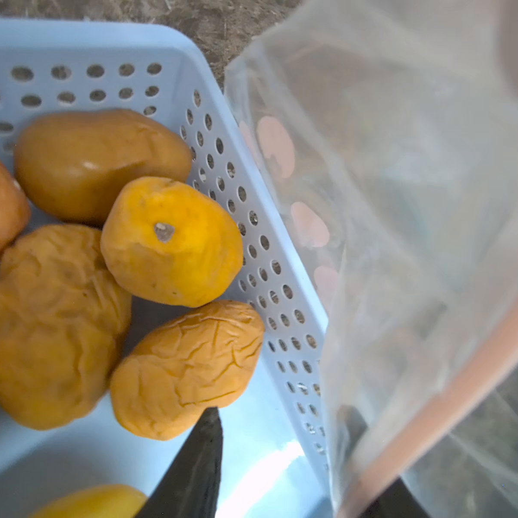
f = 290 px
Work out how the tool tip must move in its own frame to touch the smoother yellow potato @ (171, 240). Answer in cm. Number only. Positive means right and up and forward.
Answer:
[-4.4, 4.0, 4.7]
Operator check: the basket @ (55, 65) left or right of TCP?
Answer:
left
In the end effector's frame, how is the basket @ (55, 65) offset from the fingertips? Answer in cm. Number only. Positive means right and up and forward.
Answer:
[-10.1, 10.1, 9.1]
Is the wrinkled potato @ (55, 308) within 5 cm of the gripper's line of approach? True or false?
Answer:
false
